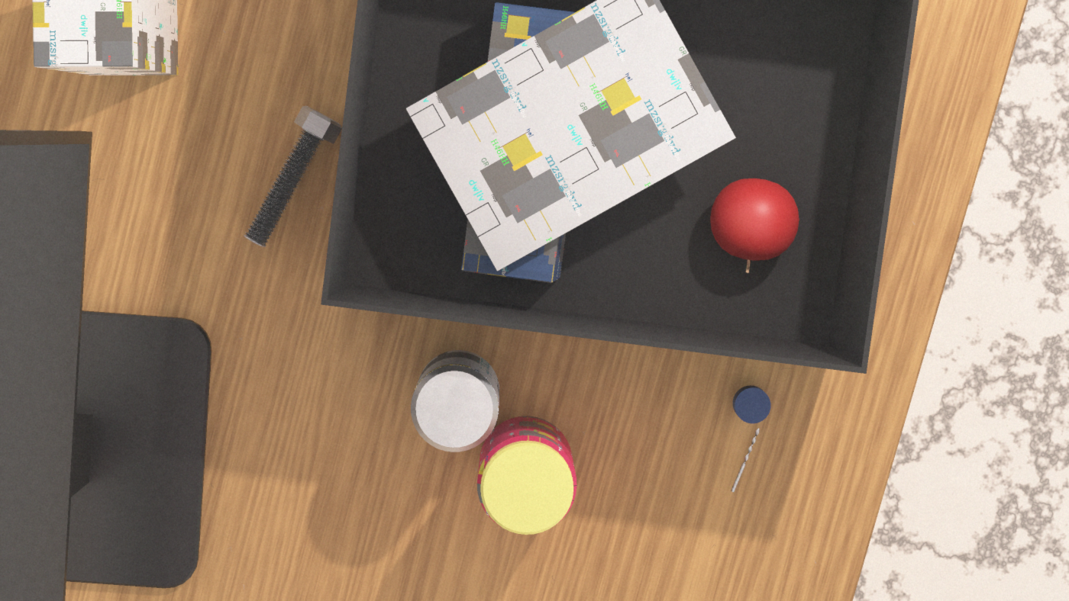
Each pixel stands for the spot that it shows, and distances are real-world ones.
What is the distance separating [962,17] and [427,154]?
0.441m

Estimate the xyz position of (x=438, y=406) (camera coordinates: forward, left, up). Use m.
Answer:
(1.597, 0.072, -0.080)

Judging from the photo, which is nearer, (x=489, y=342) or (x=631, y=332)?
(x=631, y=332)

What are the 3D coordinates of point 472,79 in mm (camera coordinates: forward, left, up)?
(1604, 47, 167)

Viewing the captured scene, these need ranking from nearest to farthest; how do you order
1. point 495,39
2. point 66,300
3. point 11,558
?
1. point 11,558
2. point 66,300
3. point 495,39

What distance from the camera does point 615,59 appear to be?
1599mm

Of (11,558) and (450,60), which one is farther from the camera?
(450,60)

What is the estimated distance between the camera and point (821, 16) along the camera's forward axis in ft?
5.563

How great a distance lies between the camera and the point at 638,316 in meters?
1.713

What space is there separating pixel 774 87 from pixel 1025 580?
1057 millimetres

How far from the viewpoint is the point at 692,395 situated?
1721 mm

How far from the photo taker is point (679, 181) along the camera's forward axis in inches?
67.11

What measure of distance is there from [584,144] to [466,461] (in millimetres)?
290

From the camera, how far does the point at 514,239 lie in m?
1.611

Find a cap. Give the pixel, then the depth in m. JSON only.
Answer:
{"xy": [751, 404], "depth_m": 1.705}

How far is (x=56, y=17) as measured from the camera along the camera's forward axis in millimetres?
1490

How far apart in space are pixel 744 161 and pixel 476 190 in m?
0.234

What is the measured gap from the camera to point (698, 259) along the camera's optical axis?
1.710 meters
